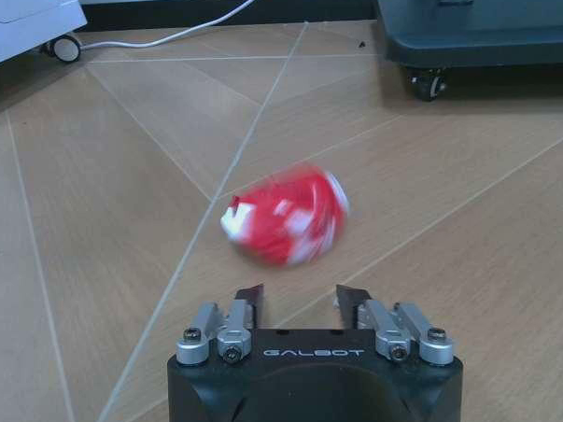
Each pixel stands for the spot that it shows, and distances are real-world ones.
How far is it from the spot at pixel 459,308 over to the spot at pixel 342,130? Roughly is fine.

0.24 m

Calculate the distance from the spot at pixel 175,234 to the spot at pixel 150,384. Roughly is fine.

0.12 m

Need depth of the spot at pixel 22,414 from the camera. Roughly is fine.

0.19 m

How far is the spot at pixel 338,210 located from the spot at pixel 22,414? Roughly is fine.

0.22 m

Camera-to-spot at pixel 175,234 range? Roughly is fine.

0.30 m

Does the spot at pixel 338,210 lie farther from the camera than the spot at pixel 21,105? True or false?

false

Quick one: the spot at pixel 459,308 or the spot at pixel 342,130, which is farther out from the camera?

the spot at pixel 342,130

